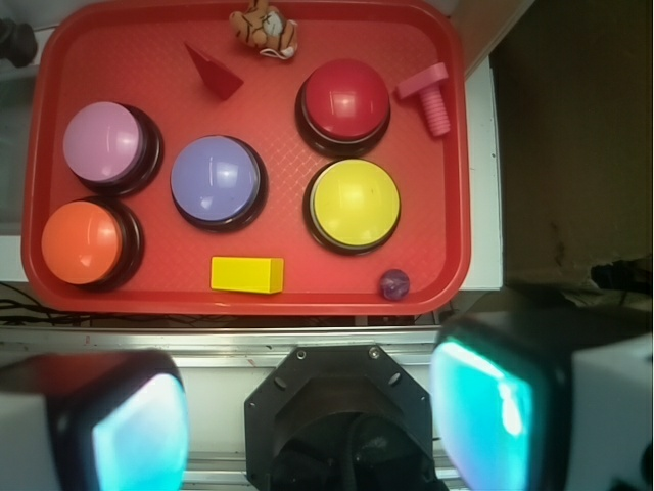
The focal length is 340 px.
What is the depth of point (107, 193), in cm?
29.8
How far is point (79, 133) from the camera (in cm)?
27.7
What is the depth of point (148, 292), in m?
0.30
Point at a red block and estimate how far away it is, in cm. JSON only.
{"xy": [214, 74], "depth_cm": 28.0}
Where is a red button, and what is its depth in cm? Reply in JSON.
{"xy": [343, 99], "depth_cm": 28.0}
